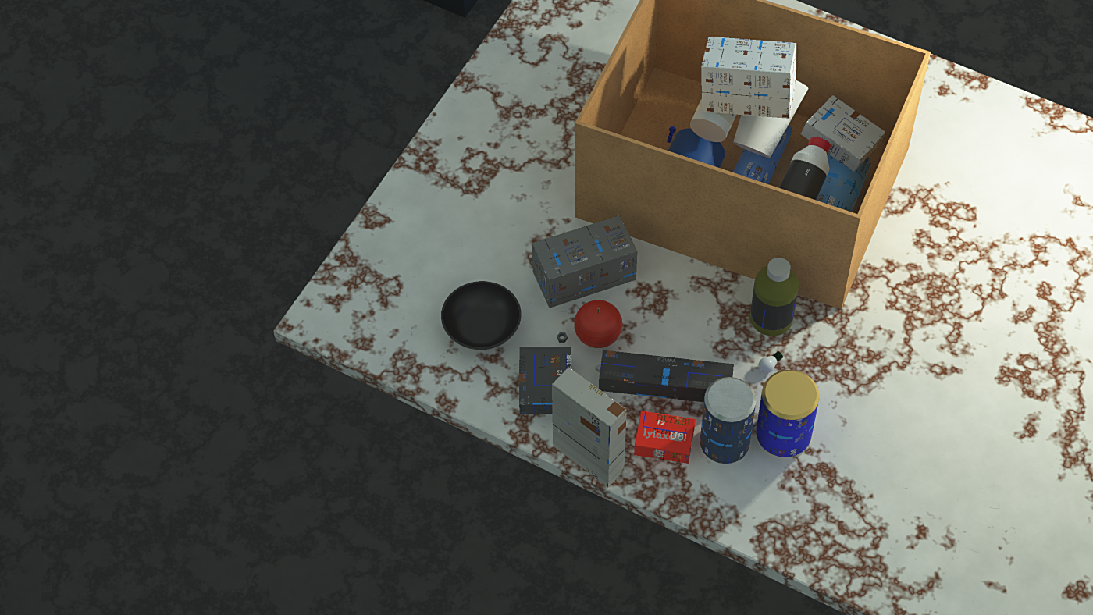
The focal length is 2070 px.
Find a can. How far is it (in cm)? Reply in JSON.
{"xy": [728, 420], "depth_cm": 263.6}
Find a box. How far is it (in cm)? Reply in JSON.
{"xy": [844, 133], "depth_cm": 289.9}
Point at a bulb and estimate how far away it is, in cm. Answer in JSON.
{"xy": [770, 362], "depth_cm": 279.5}
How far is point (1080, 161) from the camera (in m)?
2.994
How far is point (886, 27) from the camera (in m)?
4.190
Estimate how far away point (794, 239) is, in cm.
277.6
